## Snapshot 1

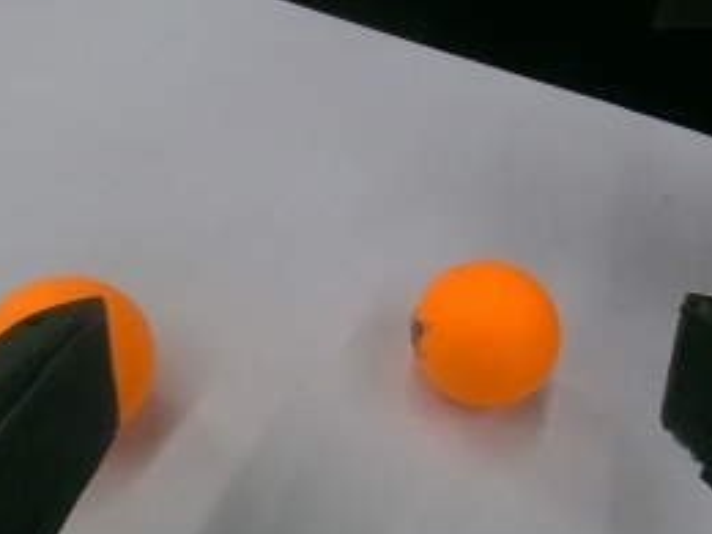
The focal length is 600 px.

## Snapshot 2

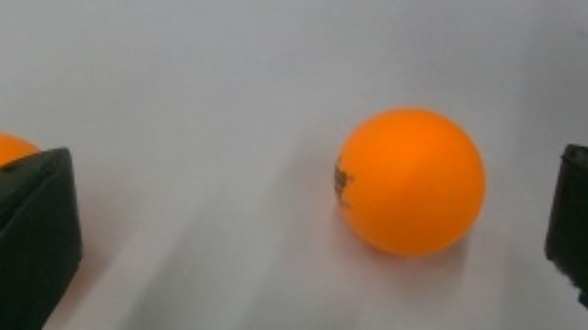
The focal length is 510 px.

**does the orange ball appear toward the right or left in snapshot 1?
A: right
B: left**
A

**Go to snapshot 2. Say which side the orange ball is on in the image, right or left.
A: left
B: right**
B

